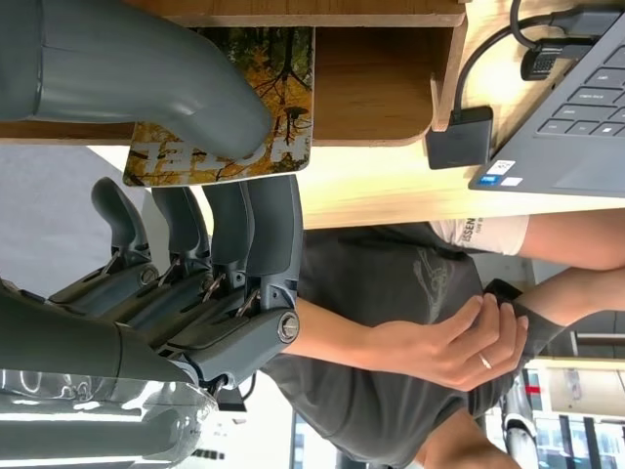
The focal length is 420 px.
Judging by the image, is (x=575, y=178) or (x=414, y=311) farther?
(x=414, y=311)

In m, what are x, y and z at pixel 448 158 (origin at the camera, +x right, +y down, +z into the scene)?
(0.114, -0.064, 0.364)

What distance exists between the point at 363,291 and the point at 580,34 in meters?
0.452

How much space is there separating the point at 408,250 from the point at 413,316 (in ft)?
0.335

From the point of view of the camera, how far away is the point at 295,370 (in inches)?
22.95

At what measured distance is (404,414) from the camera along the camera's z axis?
2.029ft

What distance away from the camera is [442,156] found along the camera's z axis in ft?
1.190

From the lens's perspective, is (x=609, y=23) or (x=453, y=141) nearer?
(x=609, y=23)

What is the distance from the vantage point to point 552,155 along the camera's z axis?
14.21 inches

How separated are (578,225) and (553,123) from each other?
359 millimetres

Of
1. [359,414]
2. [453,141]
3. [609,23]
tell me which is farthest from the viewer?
[359,414]

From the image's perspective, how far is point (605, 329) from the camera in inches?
72.16

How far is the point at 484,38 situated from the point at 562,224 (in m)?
0.441

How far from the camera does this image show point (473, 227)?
2.106ft

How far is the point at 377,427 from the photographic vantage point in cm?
60.4

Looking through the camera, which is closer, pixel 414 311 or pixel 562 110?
pixel 562 110

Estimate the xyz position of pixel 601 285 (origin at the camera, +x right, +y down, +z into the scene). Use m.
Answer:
(0.428, 0.077, 0.653)

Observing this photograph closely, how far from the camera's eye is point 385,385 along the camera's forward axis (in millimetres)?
615

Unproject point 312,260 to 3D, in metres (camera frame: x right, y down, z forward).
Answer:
(0.000, 0.042, 0.682)

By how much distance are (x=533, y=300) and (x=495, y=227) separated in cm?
17.4

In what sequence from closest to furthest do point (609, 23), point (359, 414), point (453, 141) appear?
point (609, 23) → point (453, 141) → point (359, 414)

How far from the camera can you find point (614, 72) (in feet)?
0.897

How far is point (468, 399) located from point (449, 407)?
0.149ft
